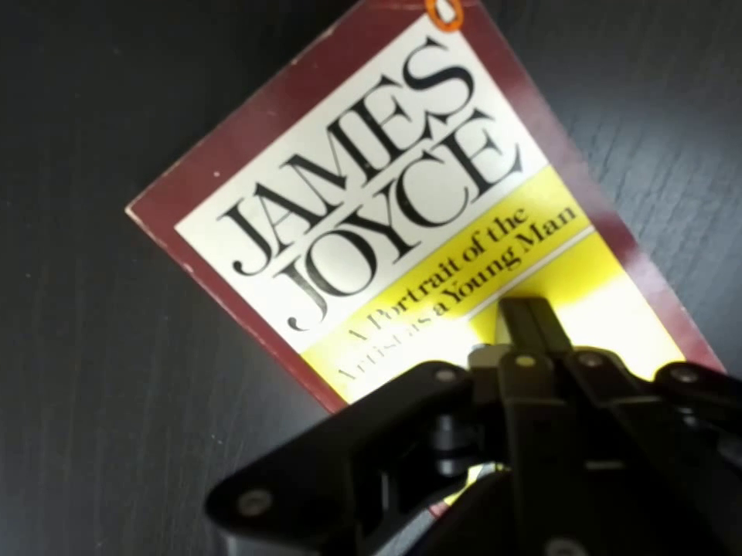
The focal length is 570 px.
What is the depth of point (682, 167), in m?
0.171
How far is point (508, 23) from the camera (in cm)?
15.3
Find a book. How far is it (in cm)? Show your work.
Location: (382, 201)
Edges: (277, 359), (581, 157)
Size in the image = sqrt((581 - 277)**2 + (359 - 157)**2) = 365 px
Actual size ~ 10.6 cm
Distance = focal length * actual size / size in the image = 570 * 10.6 / 365 = 16.6 cm
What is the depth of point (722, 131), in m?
0.168
